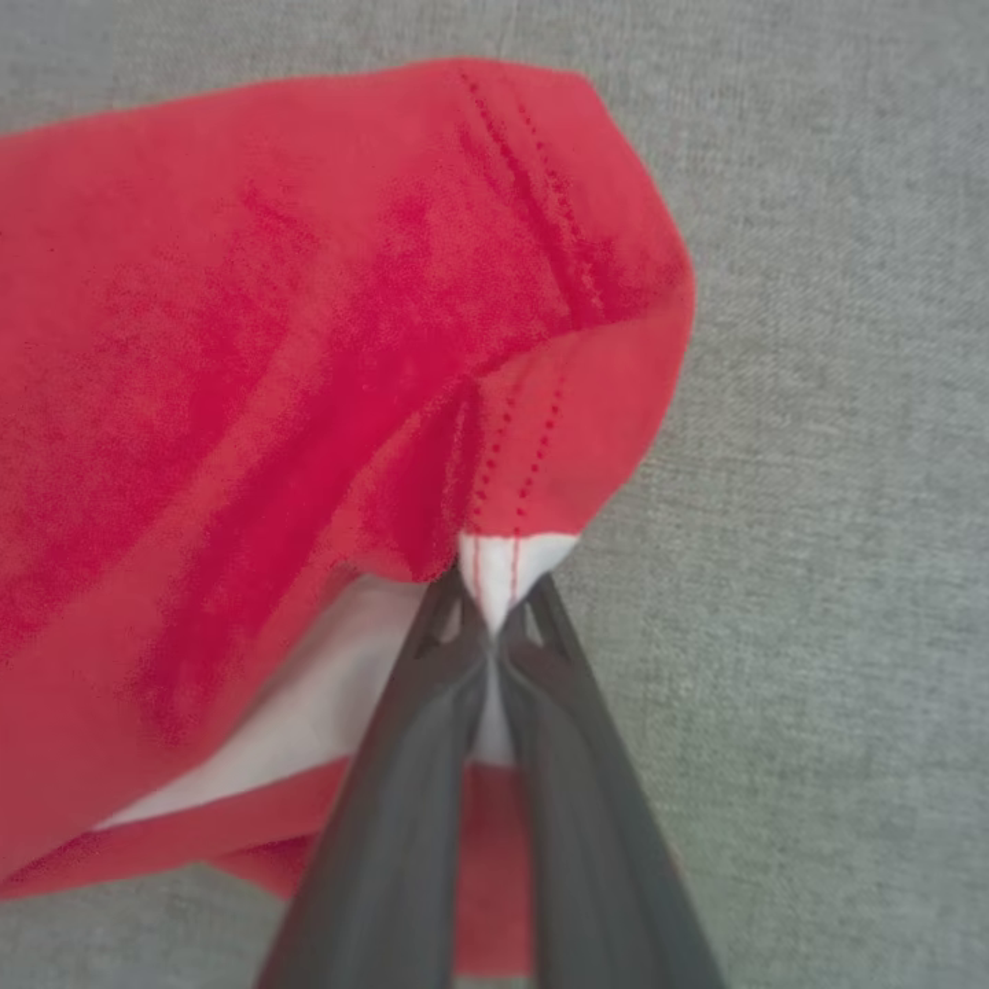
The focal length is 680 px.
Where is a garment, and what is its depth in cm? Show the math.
Pixel: (70, 396)
Edge pixels: (113, 115), (150, 868)
Span in the image = √((150 - 113)² + (868 - 115)²) = 754 px
Real span ≈ 12.4 cm
Depth = focal length × real span / span in the image = 680 × 12.4 / 754 = 11.2 cm
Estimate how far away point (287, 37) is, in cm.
12.3
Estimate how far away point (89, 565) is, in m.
0.109
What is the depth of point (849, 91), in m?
0.118
